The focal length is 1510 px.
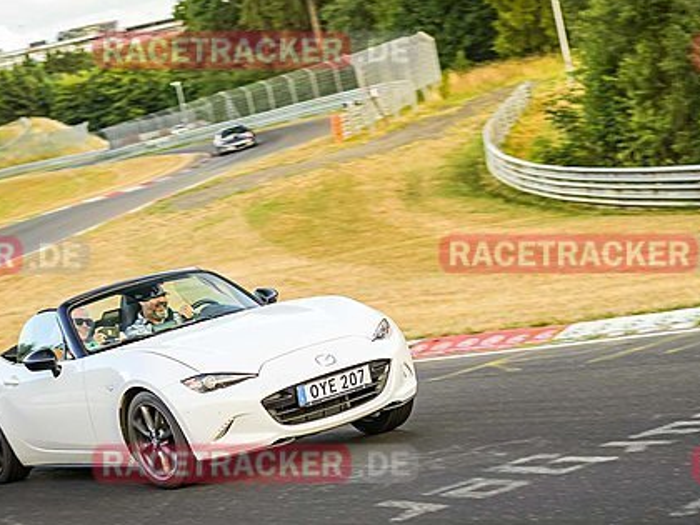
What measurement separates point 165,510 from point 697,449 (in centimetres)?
316

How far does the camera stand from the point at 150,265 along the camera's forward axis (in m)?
32.1

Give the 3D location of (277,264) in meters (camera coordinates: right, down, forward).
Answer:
(-1.37, 0.03, 28.49)

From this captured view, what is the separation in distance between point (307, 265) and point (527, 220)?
4.32 m

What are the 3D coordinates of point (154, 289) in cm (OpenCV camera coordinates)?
(-141, 19, 1078)

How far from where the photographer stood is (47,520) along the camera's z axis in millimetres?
9615

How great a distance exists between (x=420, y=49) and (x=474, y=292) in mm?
34463

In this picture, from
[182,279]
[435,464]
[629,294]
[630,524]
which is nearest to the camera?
[630,524]

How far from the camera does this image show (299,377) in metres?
9.35

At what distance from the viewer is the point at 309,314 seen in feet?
33.2

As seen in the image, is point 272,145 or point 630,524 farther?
point 272,145

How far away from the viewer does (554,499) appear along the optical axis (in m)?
7.65

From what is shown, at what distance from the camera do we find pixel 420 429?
10.5m

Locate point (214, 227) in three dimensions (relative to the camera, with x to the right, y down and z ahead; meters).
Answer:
(-3.24, -0.84, 35.87)

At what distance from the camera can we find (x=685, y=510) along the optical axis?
698 centimetres

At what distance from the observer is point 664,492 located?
292 inches

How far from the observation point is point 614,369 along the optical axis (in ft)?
38.1

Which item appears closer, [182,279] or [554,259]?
[182,279]

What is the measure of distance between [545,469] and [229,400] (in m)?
1.98

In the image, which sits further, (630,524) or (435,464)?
(435,464)

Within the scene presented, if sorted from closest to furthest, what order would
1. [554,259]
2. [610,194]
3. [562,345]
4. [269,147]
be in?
1. [562,345]
2. [554,259]
3. [610,194]
4. [269,147]

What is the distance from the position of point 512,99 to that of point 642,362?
31.3 metres

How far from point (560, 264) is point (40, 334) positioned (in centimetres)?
1261
